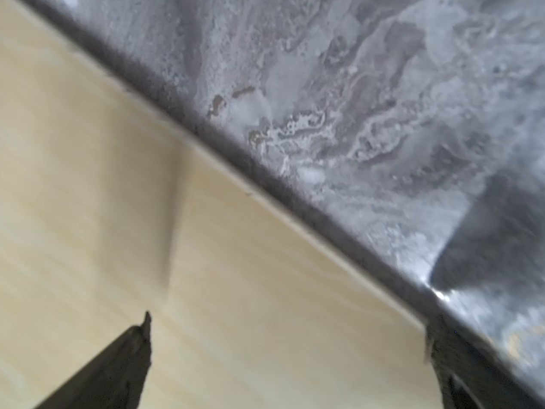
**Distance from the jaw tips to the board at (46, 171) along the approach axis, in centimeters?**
5.9

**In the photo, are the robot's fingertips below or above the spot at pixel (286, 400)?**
Above.

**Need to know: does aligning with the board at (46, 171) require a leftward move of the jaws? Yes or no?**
Yes.

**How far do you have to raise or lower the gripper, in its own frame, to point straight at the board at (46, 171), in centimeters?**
up: 3.1

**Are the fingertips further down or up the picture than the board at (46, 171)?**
Down.

